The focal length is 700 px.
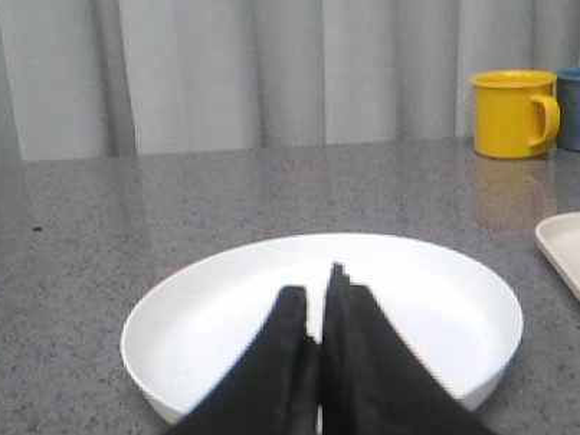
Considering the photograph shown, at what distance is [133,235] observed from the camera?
516 mm

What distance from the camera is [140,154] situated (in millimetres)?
742

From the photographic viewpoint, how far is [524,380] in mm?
304

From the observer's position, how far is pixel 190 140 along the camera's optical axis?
733 millimetres

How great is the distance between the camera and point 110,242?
0.51 metres

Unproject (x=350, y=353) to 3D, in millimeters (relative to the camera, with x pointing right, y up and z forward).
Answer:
(8, -18, 94)

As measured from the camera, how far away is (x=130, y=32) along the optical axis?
0.69 m

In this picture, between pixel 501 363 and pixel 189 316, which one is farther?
pixel 189 316

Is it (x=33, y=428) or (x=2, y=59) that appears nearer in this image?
(x=33, y=428)

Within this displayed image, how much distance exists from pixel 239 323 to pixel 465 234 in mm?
177

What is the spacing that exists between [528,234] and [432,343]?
15.7 centimetres

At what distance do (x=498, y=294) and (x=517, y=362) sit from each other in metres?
0.04

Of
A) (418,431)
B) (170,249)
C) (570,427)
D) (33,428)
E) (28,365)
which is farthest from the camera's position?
(170,249)

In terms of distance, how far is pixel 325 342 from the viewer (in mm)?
121

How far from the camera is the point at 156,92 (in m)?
0.71

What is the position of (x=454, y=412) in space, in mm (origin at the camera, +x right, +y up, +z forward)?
(18, -22, 79)

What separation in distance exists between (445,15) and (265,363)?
64.8cm

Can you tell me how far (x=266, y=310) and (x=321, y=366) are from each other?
269mm

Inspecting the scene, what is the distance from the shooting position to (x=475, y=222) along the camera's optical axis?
48.5cm

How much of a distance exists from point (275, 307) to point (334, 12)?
1.980 ft

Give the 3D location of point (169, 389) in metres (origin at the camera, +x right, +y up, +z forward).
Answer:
(-0.052, -0.074, 0.313)

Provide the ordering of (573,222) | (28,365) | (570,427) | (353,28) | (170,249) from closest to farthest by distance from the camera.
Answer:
(570,427), (28,365), (573,222), (170,249), (353,28)
